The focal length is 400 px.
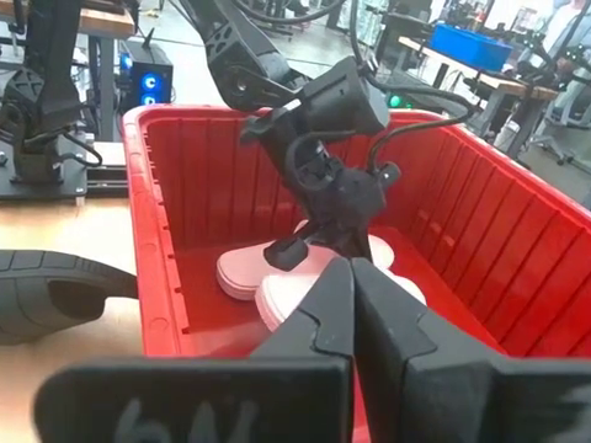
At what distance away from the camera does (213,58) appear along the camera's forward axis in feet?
1.26

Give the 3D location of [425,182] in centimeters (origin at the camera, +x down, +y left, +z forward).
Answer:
(-6.1, -20.5, 61.7)

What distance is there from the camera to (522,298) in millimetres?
473

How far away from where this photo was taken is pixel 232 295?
0.49 metres

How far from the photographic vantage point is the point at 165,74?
8.744 feet

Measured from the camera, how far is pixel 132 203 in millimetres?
304

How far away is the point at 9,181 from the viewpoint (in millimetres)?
576

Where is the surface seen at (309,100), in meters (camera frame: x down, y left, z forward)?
(-0.119, -0.014, 0.387)

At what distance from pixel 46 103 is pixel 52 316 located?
303mm

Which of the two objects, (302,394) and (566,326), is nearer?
(302,394)

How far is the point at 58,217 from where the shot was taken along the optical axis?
1.893ft

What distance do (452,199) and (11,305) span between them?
530 millimetres

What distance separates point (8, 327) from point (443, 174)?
548mm

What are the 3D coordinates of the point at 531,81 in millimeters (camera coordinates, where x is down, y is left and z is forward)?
(-1253, -2115, 3451)

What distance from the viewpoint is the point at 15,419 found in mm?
349

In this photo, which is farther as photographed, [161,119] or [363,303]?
[161,119]

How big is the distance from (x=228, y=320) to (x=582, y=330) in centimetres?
39.0

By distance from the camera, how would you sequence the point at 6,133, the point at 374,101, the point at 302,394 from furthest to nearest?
the point at 6,133, the point at 374,101, the point at 302,394

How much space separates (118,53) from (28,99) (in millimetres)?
2629

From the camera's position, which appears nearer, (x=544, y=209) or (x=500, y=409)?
(x=500, y=409)

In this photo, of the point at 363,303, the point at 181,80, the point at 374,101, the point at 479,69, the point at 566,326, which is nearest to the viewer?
the point at 363,303

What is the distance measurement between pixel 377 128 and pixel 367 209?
80 mm

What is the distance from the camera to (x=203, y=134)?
0.48m
